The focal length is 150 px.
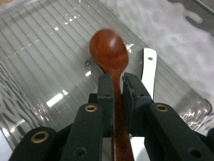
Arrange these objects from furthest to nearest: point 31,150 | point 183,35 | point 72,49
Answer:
point 72,49
point 183,35
point 31,150

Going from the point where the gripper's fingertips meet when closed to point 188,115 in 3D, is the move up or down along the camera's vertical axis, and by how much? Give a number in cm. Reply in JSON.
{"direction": "down", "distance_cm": 2.9}

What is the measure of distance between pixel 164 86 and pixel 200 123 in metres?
0.05

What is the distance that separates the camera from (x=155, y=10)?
0.15m

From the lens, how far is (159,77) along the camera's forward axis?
0.17m

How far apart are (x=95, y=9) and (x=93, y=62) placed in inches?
3.15

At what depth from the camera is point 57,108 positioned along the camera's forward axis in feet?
0.48

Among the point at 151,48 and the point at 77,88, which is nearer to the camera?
the point at 77,88

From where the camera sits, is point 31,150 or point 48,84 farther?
point 48,84

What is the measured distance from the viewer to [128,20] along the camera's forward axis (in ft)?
0.61

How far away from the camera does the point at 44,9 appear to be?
0.19m

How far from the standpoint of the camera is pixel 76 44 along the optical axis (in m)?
0.17

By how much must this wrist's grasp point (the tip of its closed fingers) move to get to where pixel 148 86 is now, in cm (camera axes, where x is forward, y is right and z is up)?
(3.2, 3.4, 0.2)

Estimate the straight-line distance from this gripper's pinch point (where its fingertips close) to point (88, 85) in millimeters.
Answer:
52

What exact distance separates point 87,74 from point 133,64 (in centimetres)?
5.5

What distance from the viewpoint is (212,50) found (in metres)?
0.13

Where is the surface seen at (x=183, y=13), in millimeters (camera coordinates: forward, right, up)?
(128, 67, 58)

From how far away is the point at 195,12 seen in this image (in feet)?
0.39

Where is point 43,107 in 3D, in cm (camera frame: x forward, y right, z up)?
(14.5, -6.4, -2.7)

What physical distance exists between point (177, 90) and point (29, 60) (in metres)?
0.17

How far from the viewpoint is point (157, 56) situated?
178mm

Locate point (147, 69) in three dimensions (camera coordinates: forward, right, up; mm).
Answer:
(155, 43, 12)

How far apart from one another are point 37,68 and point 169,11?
0.15 m

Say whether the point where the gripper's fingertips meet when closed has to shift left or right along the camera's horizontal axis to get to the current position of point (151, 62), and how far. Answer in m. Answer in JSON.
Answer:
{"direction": "right", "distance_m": 0.041}

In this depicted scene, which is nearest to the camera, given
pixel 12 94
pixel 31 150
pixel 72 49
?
pixel 31 150

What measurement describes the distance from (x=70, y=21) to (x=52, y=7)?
0.03m
